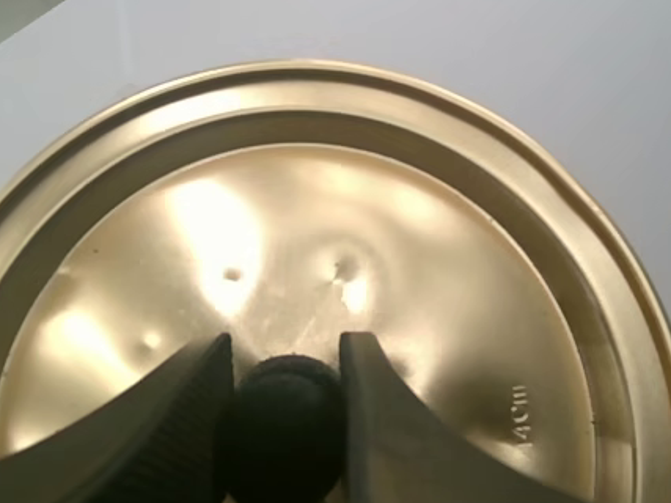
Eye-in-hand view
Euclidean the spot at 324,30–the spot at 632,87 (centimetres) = 21.9
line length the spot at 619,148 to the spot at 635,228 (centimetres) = 5.7
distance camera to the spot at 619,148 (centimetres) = 41.5
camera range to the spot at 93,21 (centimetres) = 37.8
